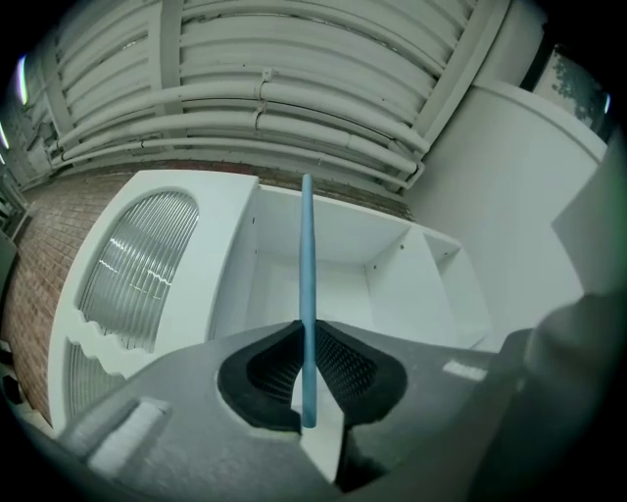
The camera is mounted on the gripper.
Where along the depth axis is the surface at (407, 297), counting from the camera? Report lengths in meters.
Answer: 0.337 m
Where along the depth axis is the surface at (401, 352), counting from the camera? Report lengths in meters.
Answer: 0.057 m
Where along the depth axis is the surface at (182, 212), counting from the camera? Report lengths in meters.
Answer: 0.181 m
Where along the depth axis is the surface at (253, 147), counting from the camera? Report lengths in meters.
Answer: 0.710 m
